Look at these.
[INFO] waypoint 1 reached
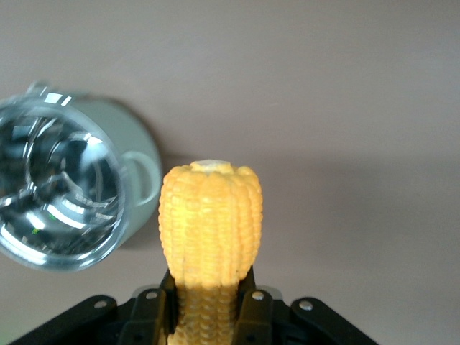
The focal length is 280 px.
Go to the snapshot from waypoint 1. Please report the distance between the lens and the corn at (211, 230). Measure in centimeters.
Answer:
I'd say 12.0 centimetres.
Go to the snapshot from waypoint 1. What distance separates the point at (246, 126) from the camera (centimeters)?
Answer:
The point at (246, 126) sits about 45.0 centimetres away.
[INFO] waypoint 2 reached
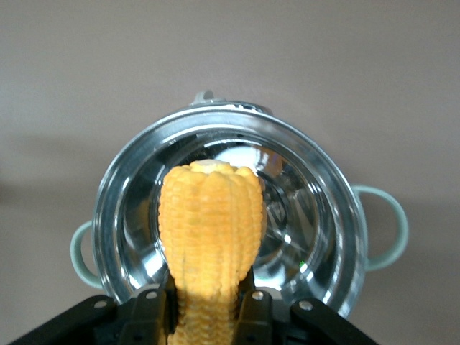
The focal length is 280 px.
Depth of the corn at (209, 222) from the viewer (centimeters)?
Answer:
12.1 centimetres, roughly.
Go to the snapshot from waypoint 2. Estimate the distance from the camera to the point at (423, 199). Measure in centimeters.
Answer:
I'd say 33.1 centimetres.
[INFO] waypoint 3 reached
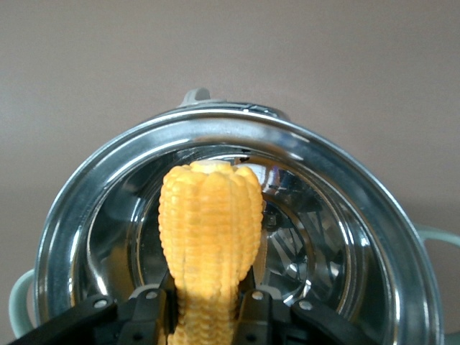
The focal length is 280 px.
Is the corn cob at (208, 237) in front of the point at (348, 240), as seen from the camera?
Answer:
yes
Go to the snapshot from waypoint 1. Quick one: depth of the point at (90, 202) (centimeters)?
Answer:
Looks like 44.8 centimetres.
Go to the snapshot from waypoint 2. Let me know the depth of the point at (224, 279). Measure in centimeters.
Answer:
12.5 centimetres or so.
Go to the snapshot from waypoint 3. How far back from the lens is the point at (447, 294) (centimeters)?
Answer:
The camera is 26.1 centimetres from the point at (447, 294).
